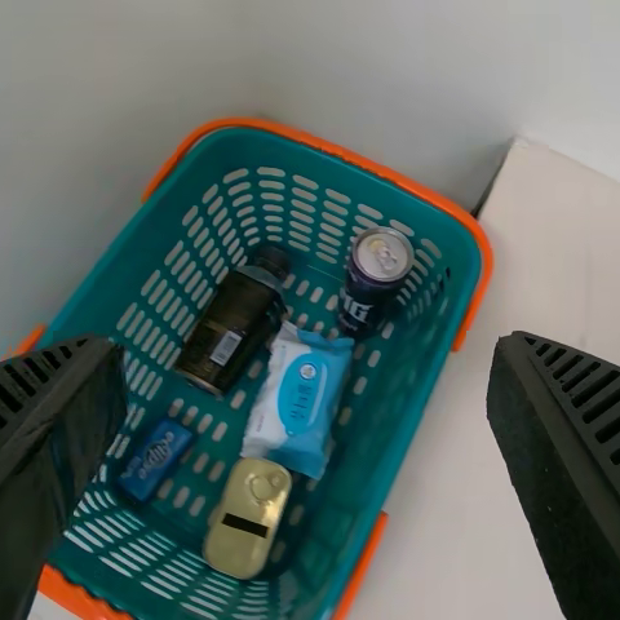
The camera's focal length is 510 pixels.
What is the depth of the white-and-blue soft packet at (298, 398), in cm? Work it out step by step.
Physical size: about 13.7 cm
Endpoints: (280, 463), (318, 334)
Size in pixels = sqrt((318 - 280)^2 + (463 - 334)^2) = 134 px
Depth = focal length * physical size / size in pixels = 510 * 13.7 / 134 = 52.1 cm
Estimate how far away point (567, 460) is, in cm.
7.9
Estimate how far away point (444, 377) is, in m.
0.423
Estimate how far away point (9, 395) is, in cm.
9.0
